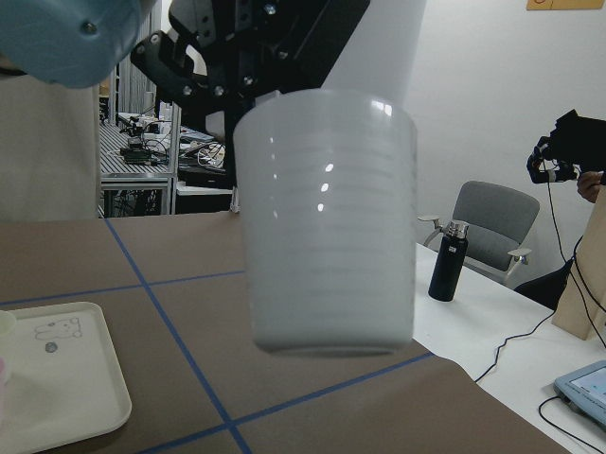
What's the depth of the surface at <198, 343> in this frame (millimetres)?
718mm
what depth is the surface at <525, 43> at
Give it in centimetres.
249.8cm
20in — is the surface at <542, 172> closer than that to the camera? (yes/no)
no
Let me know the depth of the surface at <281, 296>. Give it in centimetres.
14.7cm
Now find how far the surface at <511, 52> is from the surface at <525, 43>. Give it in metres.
0.085m
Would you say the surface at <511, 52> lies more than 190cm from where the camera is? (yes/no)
yes
